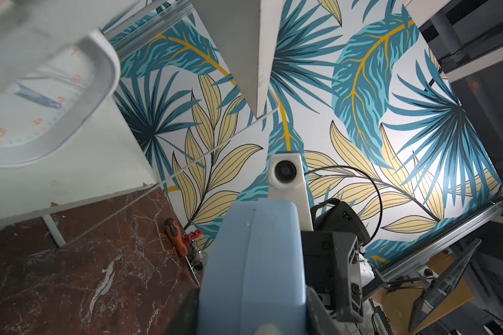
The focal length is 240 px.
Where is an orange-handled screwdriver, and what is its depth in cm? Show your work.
Location: (171, 227)
Endpoints: (167, 219), (187, 252)
Span in the image = sqrt((187 - 167)**2 + (252 - 219)**2) = 39 px
Physical span ~ 9.8 cm
Distance from the camera = focal length * physical span / span in the image = 240 * 9.8 / 39 = 60.3 cm
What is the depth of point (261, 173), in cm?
76.9
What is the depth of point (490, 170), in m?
0.751
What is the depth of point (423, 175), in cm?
75.3
